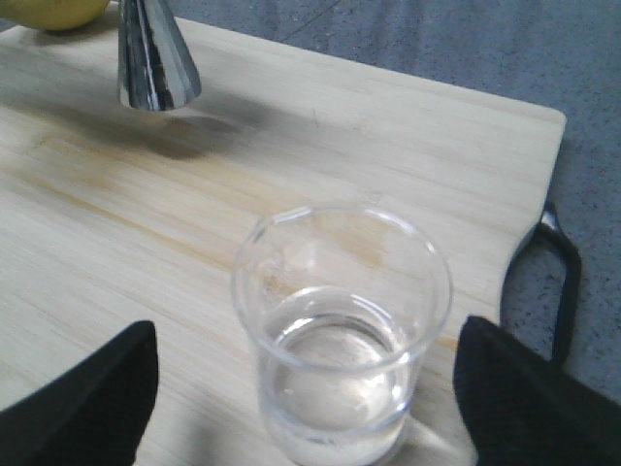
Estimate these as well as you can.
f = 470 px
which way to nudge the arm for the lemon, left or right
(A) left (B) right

(A) left

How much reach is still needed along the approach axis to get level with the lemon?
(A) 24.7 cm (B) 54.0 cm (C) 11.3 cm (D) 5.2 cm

(A) 24.7 cm

